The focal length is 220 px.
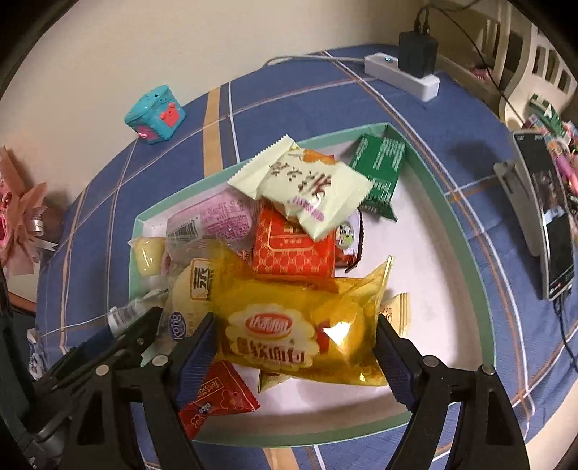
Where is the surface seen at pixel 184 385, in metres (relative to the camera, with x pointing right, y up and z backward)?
(-0.037, -0.045, -0.061)

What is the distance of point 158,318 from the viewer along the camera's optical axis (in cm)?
13.0

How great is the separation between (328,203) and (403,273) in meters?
0.083

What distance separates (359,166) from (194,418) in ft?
0.727

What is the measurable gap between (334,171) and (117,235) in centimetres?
30.7

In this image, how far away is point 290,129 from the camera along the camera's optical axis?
0.226 m

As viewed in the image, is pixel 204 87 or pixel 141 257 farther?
pixel 204 87

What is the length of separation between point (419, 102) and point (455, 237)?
0.674ft

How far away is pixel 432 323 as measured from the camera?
0.443ft

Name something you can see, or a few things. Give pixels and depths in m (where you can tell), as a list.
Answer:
- dark green packet (383, 170): 0.153 m
- yellow bread packet (300, 325): 0.077 m
- stand (522, 208)
- black charger (410, 69)
- box floor (415, 275): 0.149 m
- orange-red packet (293, 250): 0.119 m

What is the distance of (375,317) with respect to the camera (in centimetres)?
9.0

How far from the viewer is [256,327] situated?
81 millimetres

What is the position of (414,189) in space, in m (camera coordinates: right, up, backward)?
(0.105, 0.056, -0.166)

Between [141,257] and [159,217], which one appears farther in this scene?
[159,217]

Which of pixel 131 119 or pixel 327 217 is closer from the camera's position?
pixel 327 217

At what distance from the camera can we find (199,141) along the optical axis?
261 millimetres

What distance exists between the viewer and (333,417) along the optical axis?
0.425 feet

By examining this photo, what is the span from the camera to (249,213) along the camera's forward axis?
0.564ft
